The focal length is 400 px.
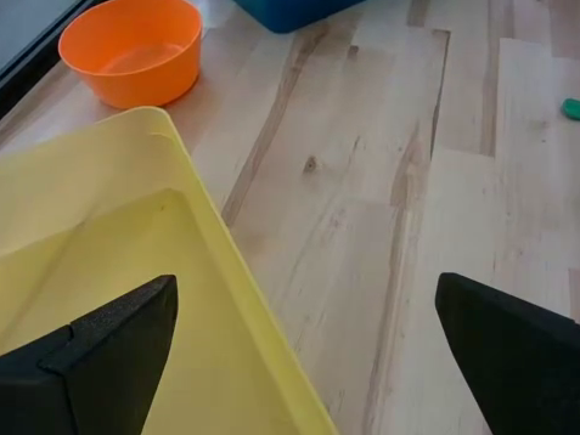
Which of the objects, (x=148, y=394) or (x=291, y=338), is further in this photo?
(x=291, y=338)

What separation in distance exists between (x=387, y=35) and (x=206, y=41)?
176 mm

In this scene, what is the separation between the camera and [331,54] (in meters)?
0.368

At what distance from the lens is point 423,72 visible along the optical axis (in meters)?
0.350

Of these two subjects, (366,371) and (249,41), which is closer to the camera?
(366,371)

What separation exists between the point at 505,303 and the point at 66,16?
473 millimetres

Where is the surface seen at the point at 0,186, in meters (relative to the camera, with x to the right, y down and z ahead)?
(-0.171, -0.018, 0.223)

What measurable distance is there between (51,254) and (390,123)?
0.267m

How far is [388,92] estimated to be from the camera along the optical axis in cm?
33.6

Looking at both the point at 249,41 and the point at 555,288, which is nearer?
the point at 555,288

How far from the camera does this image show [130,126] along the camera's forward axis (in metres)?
0.236

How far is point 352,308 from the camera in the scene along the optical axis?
0.760 ft

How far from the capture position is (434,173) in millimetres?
286

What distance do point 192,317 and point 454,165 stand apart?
8.23 inches

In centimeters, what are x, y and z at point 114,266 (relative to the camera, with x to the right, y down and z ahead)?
(-11.5, 3.2, 25.2)

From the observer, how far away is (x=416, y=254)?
0.250m

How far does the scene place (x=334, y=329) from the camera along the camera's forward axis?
0.225 metres

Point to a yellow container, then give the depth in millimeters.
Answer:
(63, 266), 252 millimeters
